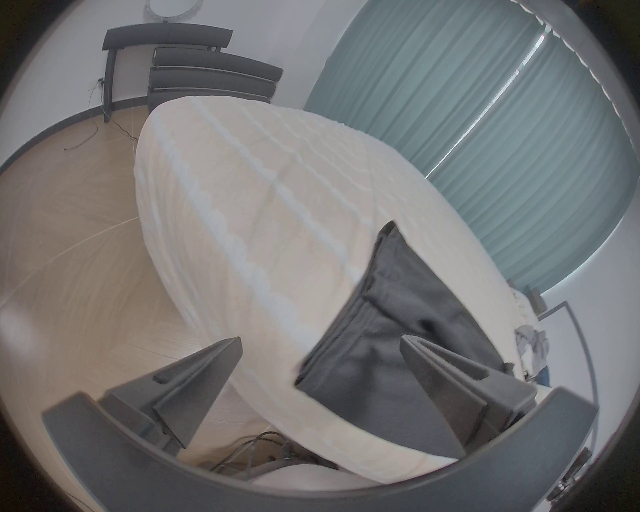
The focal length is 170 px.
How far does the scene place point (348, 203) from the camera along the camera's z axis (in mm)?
224

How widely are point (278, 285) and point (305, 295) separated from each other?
2.1cm

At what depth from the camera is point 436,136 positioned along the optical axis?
112.5 centimetres

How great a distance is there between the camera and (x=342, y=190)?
238 mm

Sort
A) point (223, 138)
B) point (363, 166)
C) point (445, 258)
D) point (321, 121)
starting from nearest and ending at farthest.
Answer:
1. point (223, 138)
2. point (445, 258)
3. point (363, 166)
4. point (321, 121)

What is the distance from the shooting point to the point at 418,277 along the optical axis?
20.8 centimetres

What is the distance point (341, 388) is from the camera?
114mm

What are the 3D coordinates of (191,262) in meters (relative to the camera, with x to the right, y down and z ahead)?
(-0.111, 0.005, 0.129)

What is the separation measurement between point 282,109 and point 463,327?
0.580 metres

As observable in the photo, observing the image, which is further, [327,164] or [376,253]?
[327,164]

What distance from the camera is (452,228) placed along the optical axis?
534 millimetres

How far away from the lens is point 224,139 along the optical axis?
179 mm

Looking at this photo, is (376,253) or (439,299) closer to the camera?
(376,253)

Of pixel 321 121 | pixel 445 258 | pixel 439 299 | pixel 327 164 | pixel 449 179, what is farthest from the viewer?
pixel 449 179

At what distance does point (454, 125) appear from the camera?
39.04 inches

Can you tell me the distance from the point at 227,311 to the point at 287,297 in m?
0.049

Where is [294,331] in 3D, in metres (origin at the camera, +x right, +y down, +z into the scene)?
(-0.018, 0.053, 0.117)

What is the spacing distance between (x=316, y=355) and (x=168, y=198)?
0.646 feet

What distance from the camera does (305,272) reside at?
0.137 metres

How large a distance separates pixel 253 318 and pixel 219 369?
4.8cm

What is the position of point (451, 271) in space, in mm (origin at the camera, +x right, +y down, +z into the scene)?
(269, 31, 300)

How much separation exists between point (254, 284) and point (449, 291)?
288mm

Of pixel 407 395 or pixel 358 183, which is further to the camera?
pixel 358 183
